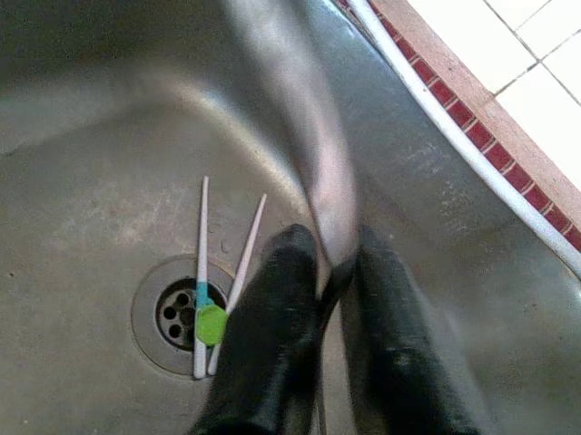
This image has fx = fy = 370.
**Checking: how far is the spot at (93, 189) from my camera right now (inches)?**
10 inches.

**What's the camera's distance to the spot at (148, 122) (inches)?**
12 inches.

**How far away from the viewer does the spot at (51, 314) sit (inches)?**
8 inches.

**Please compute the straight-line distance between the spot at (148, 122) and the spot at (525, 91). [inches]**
12 inches.

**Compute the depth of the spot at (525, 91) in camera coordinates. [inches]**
11 inches.

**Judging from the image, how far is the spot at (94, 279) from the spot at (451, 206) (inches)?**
10 inches.

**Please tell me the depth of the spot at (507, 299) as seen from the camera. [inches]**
10 inches.

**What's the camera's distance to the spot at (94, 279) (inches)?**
9 inches.

